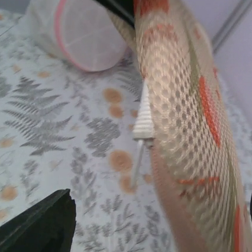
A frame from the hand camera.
how far left right up down to get on the laundry bag near [177, 116]
[mm] Digits only. Count right and down as positive. +3, -35
